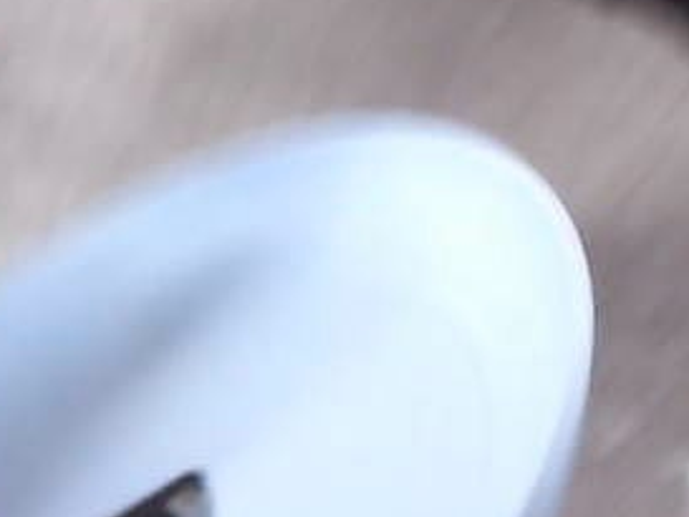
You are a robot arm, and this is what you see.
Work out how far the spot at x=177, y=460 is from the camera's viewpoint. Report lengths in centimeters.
Somewhere near 29.8 cm.
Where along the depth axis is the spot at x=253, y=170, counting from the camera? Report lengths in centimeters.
Estimated at 31.7 cm.
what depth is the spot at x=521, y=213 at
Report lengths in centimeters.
I'd estimate 26.4 cm.
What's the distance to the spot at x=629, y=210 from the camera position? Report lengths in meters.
I'd estimate 0.434 m.
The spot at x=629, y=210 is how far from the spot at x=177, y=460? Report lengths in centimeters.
Straight line: 21.6 cm.
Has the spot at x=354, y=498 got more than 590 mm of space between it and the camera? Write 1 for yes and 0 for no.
0
